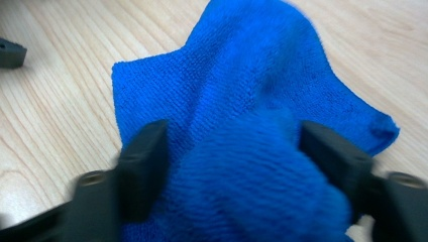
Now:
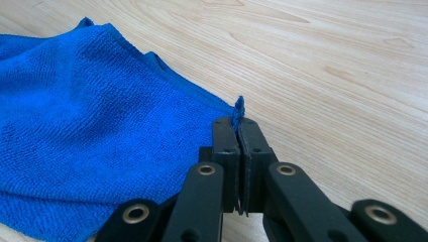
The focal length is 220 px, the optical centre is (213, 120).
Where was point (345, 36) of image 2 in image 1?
out of view
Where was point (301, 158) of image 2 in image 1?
out of view
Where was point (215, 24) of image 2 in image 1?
[403, 73]
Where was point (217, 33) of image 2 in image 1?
[409, 92]
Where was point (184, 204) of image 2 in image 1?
on the gripper
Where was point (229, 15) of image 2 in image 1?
[424, 62]
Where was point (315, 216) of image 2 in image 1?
on the gripper
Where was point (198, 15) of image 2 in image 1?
[373, 48]
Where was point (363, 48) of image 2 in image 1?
out of view
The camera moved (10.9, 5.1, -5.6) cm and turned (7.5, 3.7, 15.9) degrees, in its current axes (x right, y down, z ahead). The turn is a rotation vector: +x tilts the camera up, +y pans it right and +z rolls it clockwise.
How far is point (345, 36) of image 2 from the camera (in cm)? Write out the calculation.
Match in image 1: out of view, so can't triangulate
Depth by eye: about 19.1 cm
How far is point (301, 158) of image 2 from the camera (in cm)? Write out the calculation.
Match in image 1: out of view, so can't triangulate
Depth by eye: about 13.3 cm
